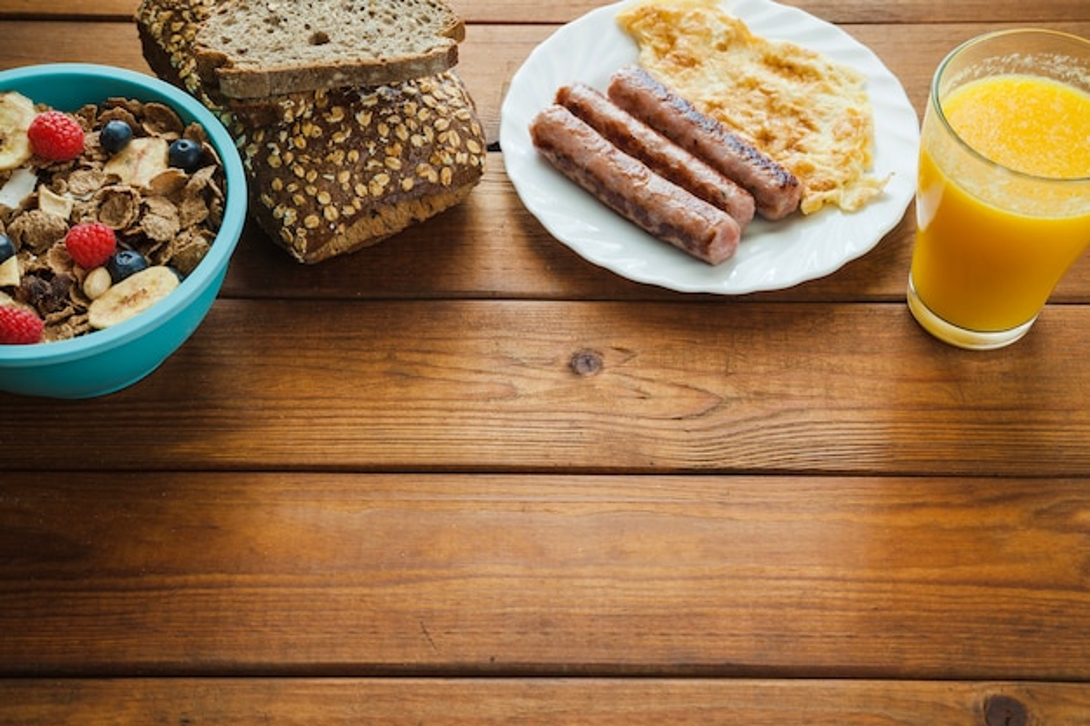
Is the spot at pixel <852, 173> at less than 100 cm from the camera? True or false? true
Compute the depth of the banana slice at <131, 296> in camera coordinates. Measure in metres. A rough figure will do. roughly 0.72 m
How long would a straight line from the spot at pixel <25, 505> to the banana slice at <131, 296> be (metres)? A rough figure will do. roughly 0.10 m
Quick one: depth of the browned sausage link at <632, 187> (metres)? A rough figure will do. roughly 0.80 m
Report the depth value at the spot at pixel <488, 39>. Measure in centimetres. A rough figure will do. roughly 91 cm
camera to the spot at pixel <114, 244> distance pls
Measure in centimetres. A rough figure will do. roughly 73 cm
